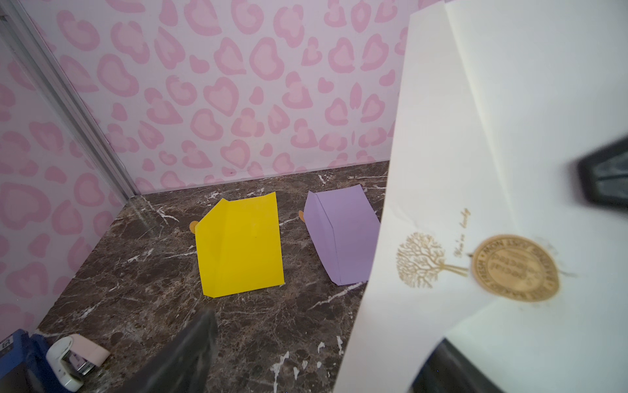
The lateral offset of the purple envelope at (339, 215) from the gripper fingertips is 66 mm to the right.
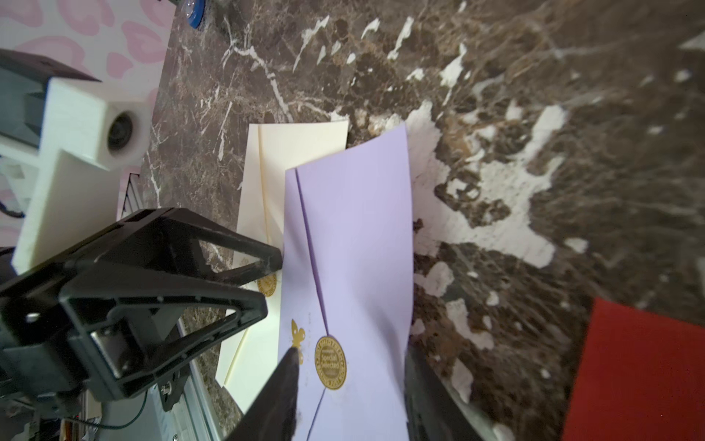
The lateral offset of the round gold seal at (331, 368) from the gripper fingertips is 10 mm to the left.
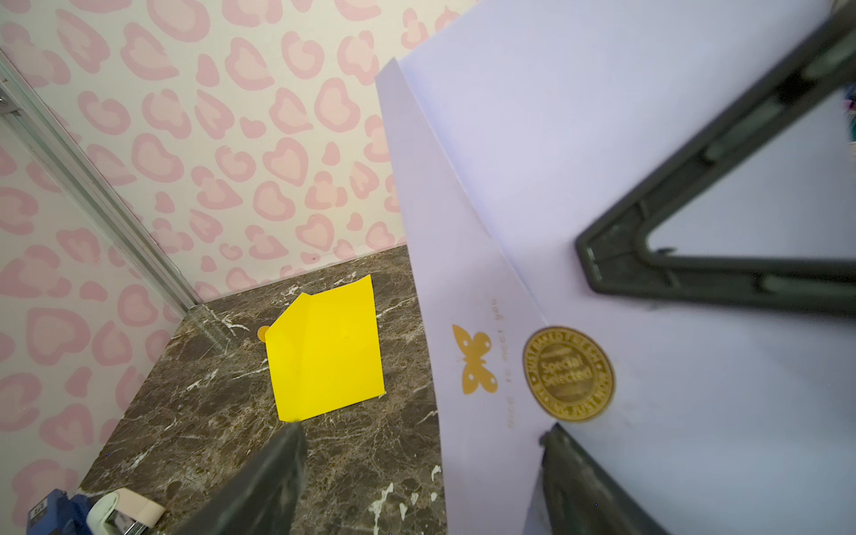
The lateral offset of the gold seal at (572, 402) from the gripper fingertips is 41 mm to the right.
